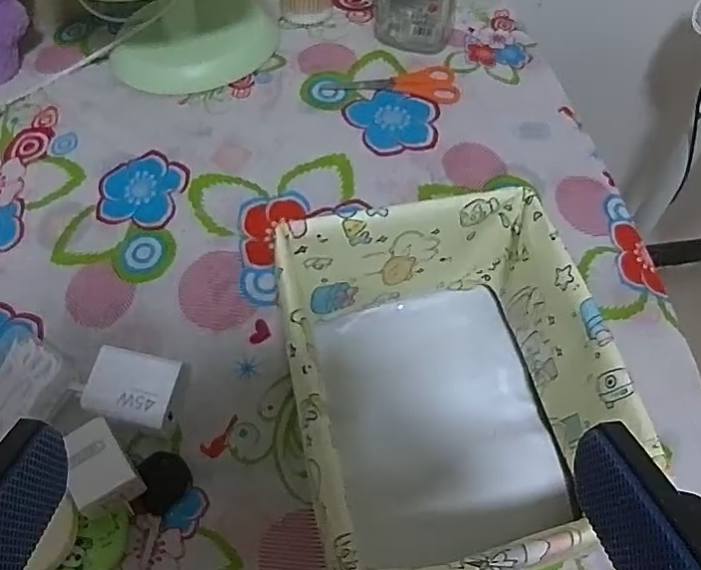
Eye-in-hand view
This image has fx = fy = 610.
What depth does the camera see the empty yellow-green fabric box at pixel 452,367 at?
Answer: Looks like 0.382 m.
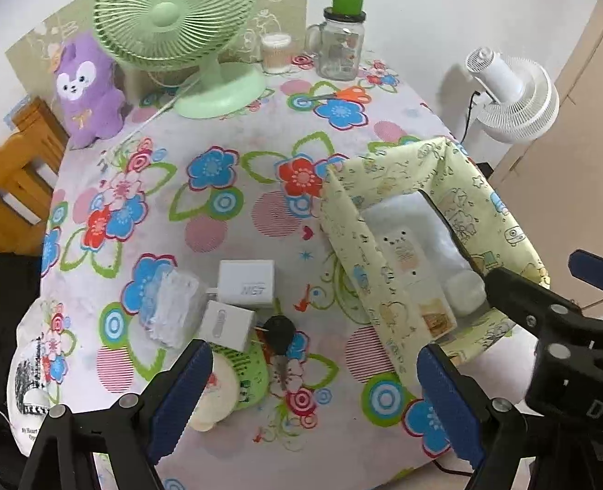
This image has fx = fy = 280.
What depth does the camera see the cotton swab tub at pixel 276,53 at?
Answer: Looks like 0.439 m.
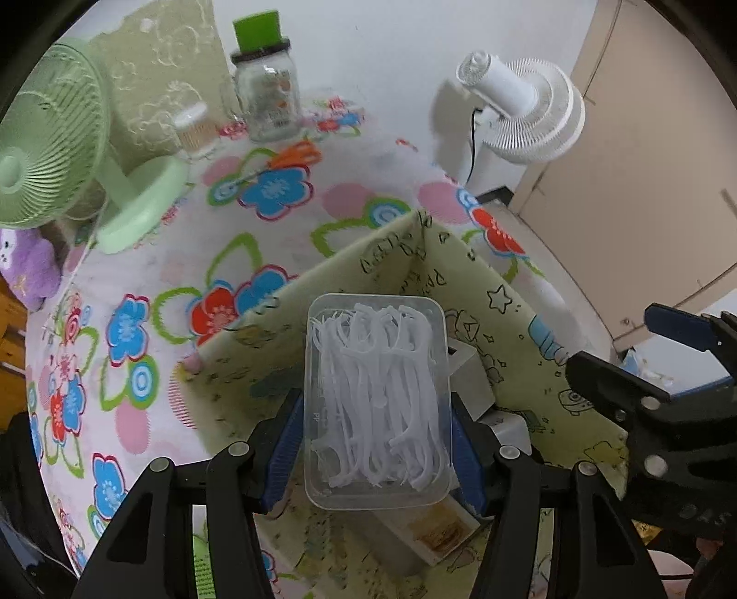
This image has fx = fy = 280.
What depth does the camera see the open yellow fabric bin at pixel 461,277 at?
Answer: Looks like 0.138 m.
